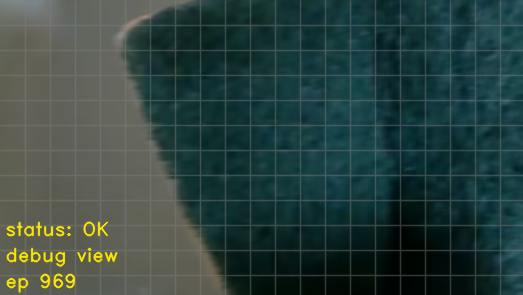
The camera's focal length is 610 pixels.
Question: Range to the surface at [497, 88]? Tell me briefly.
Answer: I'd estimate 6.6 cm.

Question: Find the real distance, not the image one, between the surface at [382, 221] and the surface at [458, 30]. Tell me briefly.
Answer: Close to 2.4 cm.

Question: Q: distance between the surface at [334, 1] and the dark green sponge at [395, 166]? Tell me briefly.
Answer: Close to 2.1 cm.

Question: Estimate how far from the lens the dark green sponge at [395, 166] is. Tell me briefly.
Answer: 6.9 cm from the camera.

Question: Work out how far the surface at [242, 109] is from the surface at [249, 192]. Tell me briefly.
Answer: Best guess: 1.0 cm.

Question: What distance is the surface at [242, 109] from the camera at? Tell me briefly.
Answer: 7.4 cm.

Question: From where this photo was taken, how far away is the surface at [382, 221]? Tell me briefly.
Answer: Approximately 7.0 cm.

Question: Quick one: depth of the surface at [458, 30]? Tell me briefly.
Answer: I'd estimate 6.7 cm.

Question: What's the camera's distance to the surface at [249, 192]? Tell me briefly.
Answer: I'd say 7.3 cm.

